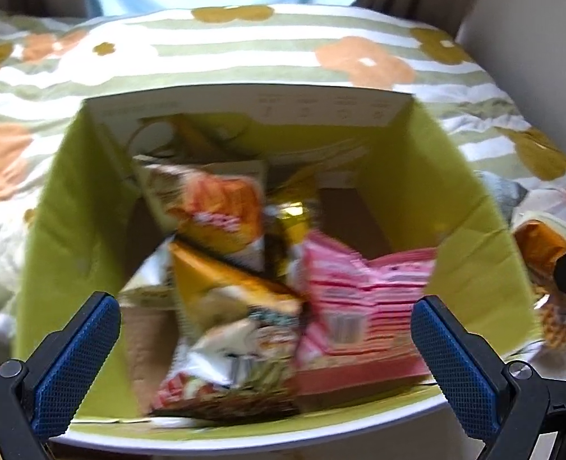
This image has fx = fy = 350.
Between the open green box at <54, 259> and the pink snack bag at <357, 304>, which is further from where the shot was taken? Answer: pink snack bag
Estimate how far from the lens pixel <457, 160> is. Answer in centimetres. Number only. Answer: 25.4
Checking: how far is pixel <53, 202> from my camera right now (centimetres)? Number only. Answer: 19.2
Which of these is closer to the viewer: pixel <106, 388> or pixel <153, 45>? Answer: pixel <106, 388>
